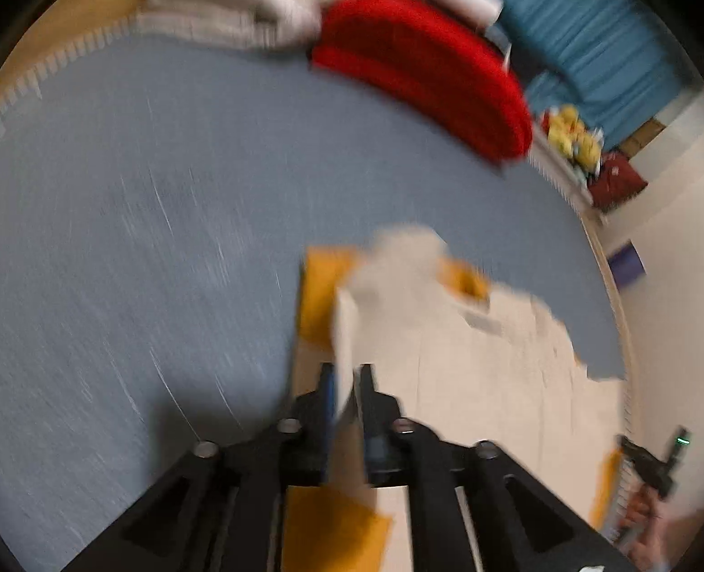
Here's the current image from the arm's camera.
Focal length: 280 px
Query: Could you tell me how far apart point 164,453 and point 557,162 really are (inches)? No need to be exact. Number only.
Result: 60
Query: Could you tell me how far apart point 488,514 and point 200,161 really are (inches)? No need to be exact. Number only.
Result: 13
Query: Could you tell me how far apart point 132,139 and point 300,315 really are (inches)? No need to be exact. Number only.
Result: 12
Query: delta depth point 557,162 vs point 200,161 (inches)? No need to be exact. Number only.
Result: 27
